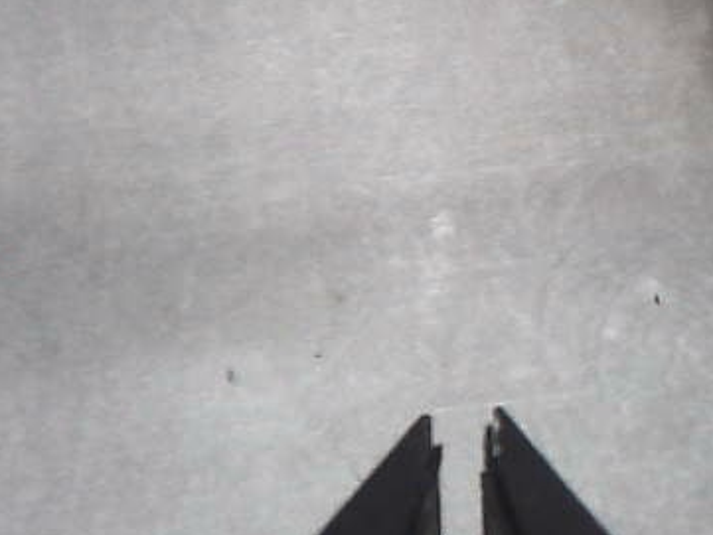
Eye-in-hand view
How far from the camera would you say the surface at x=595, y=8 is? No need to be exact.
33 cm or so.

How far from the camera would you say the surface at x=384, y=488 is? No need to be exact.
10 cm or so.

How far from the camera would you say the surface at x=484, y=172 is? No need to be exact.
31 cm or so.

